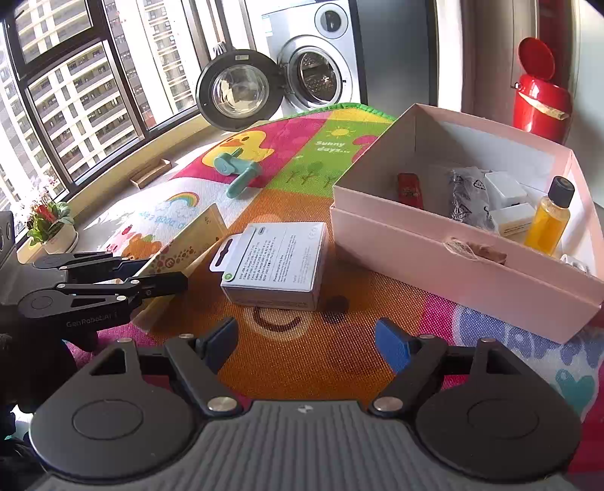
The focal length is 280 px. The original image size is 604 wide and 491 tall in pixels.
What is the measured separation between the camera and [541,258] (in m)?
0.12

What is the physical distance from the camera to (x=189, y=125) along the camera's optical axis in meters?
1.88

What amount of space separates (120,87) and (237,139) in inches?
72.09

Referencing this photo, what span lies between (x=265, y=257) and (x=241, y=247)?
0.082 ft

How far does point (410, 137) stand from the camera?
281 mm

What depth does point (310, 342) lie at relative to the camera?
183mm

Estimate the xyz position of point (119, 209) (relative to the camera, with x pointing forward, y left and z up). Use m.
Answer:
(1.507, 1.196, 0.287)

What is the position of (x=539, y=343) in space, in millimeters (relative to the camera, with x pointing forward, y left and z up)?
(142, -166, -63)

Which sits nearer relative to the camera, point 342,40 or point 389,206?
point 389,206

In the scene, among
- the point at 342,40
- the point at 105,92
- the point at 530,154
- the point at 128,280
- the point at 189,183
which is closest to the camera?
the point at 128,280

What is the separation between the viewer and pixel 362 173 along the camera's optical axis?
0.21 m

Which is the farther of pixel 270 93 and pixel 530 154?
pixel 270 93

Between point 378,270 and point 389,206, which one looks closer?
point 389,206

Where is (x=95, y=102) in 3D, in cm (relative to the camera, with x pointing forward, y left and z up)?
(139.8, 154.4, 111.7)

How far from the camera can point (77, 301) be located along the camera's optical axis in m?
0.14

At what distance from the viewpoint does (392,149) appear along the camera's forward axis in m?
0.24

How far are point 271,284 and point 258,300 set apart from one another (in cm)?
2.1

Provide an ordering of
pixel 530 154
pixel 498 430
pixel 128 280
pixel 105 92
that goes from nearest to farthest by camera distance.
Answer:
pixel 498 430 < pixel 128 280 < pixel 530 154 < pixel 105 92

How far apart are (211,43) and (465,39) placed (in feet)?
5.87

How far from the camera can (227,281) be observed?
0.645 feet

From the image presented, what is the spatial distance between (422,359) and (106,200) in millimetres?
2187

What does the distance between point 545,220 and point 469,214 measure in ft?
0.21

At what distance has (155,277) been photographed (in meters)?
0.20
